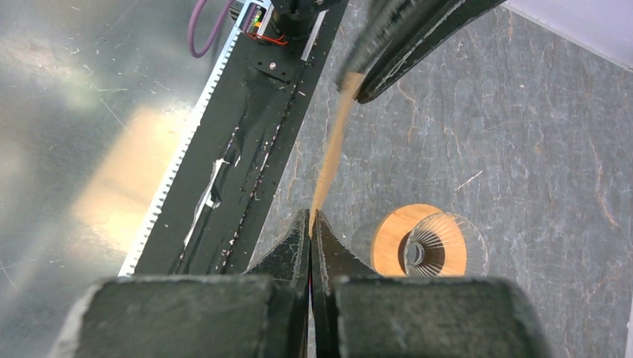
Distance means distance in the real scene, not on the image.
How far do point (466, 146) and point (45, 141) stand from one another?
0.660m

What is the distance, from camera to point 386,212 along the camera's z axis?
530 mm

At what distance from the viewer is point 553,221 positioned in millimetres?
596

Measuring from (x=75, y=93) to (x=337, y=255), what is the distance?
1.716ft

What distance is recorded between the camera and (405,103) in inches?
22.24

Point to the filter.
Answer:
(333, 153)

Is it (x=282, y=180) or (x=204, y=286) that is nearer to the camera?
(x=204, y=286)

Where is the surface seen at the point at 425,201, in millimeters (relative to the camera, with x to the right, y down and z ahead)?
(187, 38, 547)

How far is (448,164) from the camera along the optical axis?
567 millimetres

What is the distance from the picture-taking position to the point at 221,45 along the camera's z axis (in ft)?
1.671

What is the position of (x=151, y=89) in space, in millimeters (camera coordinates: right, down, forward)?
(-243, -134, 477)

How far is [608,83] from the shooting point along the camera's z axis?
673 mm

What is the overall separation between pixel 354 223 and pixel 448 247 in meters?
0.165

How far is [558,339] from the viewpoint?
1.850 ft

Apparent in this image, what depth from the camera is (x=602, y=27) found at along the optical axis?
2.218 ft

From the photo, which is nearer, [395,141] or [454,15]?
[454,15]

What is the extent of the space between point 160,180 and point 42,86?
8.14 inches

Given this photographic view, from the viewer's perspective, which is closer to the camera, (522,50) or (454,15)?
(454,15)

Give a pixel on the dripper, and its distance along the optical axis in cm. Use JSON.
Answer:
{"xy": [428, 250], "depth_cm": 39.0}
